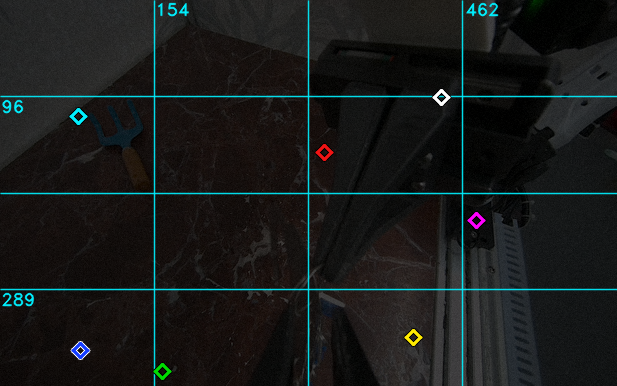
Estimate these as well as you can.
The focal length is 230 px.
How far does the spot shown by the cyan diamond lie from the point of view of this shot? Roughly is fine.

0.46m

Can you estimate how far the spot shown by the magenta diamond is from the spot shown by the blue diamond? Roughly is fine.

0.56m

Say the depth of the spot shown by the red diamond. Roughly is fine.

0.45m

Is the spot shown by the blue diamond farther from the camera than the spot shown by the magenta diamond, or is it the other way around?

The spot shown by the magenta diamond

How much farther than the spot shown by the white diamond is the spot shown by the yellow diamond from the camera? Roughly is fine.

0.22m

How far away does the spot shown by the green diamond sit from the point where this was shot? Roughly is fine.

0.28m

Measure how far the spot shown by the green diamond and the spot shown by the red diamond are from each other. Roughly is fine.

0.37m

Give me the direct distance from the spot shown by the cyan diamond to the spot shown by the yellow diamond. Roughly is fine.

0.68m

